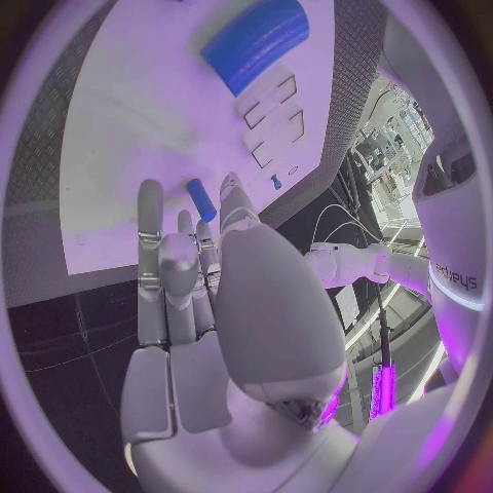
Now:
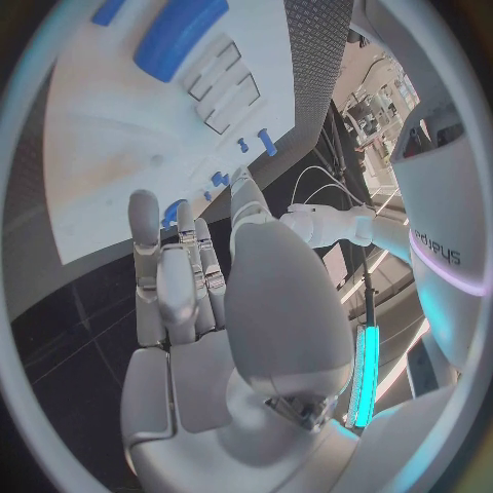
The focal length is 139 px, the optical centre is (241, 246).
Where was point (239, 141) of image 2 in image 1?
[273, 177]
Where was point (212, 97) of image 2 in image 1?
[263, 127]
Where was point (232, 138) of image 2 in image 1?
[267, 172]
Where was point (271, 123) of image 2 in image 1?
[302, 162]
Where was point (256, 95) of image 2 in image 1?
[301, 132]
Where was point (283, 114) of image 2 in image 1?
[313, 153]
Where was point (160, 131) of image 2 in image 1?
[204, 153]
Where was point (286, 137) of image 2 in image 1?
[310, 175]
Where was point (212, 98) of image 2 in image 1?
[263, 128]
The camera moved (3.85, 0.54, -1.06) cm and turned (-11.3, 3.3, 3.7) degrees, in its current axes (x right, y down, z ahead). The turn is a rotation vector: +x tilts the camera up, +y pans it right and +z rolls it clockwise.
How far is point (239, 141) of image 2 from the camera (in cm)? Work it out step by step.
In image 1: (273, 177)
Lens distortion: too large to triangulate
Estimated depth ≈ 21.7 cm
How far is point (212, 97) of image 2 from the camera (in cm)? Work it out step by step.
In image 1: (263, 127)
Lens distortion: too large to triangulate
Estimated depth ≈ 10.7 cm
